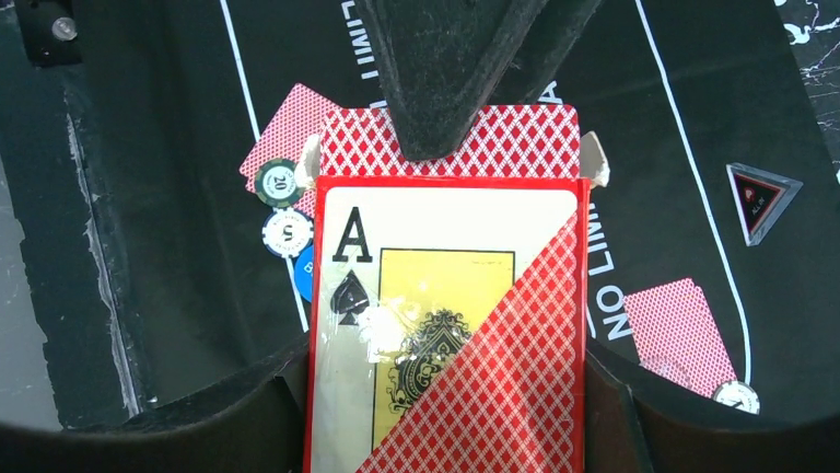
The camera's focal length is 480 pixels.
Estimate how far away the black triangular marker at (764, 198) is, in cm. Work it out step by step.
True span: about 4.9 cm
Opposite edges: (738, 205), (797, 191)
Apparent span = sqrt((797 - 738)^2 + (205 - 191)^2) = 61 px
Distance from the camera = focal length * true span / apparent span = 480 * 4.9 / 61 = 38.6 cm
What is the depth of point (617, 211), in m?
0.39
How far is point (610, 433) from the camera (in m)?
0.09
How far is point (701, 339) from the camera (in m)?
0.39
